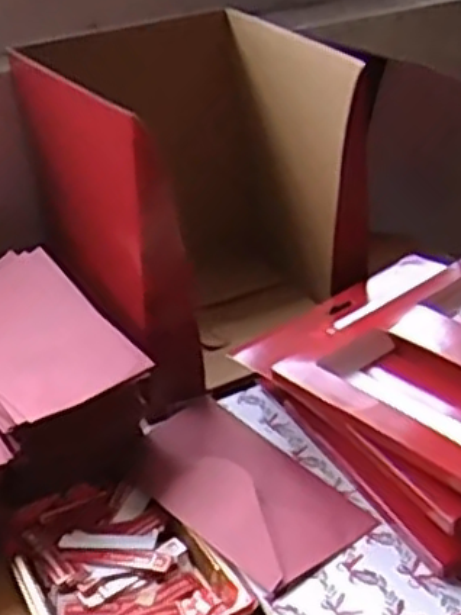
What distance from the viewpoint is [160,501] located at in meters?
0.568

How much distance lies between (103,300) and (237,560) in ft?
0.932

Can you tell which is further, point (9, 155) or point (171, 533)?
point (9, 155)

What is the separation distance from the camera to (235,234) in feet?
2.958

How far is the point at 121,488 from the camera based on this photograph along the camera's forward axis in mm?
602

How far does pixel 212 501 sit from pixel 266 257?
387mm

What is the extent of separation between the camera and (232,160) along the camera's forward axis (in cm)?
86.9

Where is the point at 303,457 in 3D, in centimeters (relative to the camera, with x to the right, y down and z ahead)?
(5.0, 10.3, 60.0)

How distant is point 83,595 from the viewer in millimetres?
529

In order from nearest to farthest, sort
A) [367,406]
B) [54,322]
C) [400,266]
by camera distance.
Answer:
[367,406] → [54,322] → [400,266]

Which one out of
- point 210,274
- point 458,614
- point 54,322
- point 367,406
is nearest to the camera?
point 458,614

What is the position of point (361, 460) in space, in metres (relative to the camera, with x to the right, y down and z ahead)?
(0.081, 0.095, 0.541)

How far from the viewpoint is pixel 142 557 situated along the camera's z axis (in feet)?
1.795

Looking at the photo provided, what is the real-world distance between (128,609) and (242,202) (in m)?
0.467

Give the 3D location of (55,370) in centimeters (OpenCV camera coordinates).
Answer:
(-11.6, 4.2, 59.3)

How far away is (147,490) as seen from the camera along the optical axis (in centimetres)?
60.0

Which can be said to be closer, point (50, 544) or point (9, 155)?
point (50, 544)

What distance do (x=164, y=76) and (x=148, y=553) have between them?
1.539 feet

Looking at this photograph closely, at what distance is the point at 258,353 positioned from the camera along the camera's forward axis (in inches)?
23.90

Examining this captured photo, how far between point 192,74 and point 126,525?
0.444m

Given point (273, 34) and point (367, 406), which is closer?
point (367, 406)

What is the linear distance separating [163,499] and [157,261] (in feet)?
0.544

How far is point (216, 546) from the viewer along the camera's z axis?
1.738 ft
